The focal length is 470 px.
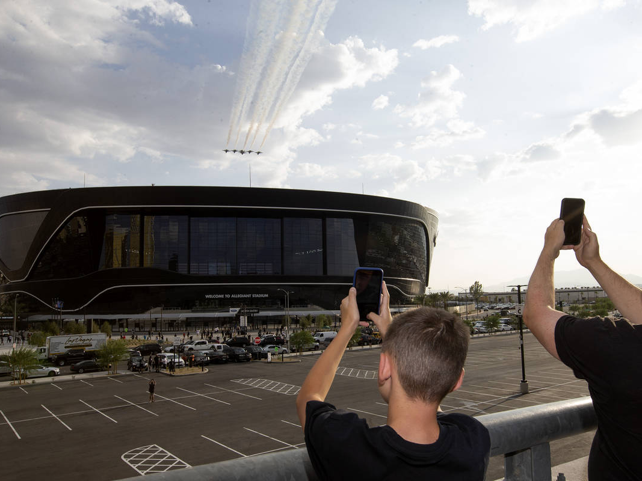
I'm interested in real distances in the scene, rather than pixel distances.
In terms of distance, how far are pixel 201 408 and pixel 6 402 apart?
48.8 feet

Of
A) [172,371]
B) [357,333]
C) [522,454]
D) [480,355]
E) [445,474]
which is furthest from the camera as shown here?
[357,333]

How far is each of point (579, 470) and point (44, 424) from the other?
2792cm

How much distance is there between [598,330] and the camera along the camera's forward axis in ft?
6.68

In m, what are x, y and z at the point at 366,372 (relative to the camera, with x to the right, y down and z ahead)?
(3.81, 10.99, 38.74)

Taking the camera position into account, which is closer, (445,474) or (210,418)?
(445,474)

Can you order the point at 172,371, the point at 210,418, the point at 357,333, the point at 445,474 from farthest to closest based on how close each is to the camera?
the point at 357,333
the point at 172,371
the point at 210,418
the point at 445,474

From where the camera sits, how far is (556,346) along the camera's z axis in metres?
2.19

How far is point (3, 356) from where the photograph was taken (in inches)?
1634

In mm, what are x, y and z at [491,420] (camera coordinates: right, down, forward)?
(888, 941, 2421)

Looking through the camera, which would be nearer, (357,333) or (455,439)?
(455,439)

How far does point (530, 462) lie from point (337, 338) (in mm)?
1529

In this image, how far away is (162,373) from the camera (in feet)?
143

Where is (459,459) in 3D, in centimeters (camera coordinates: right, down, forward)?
(54, 86, 183)

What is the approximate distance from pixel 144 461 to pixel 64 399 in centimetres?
1743

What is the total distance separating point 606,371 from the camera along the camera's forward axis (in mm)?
2009

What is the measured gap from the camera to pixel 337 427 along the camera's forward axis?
6.04 feet

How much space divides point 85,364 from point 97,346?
8.25m

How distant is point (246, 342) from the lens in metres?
61.2

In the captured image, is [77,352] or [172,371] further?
[77,352]

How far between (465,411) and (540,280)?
77.8 feet

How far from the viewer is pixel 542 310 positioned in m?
2.28

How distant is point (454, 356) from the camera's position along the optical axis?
194cm
